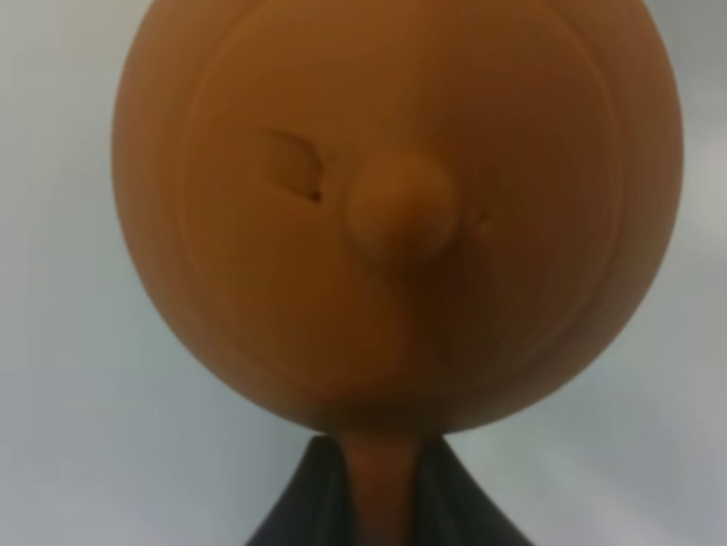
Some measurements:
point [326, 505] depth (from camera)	3.7 in
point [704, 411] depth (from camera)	8.7 in
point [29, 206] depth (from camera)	9.5 in
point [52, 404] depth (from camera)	9.9 in
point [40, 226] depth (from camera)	9.5 in
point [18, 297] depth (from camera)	9.7 in
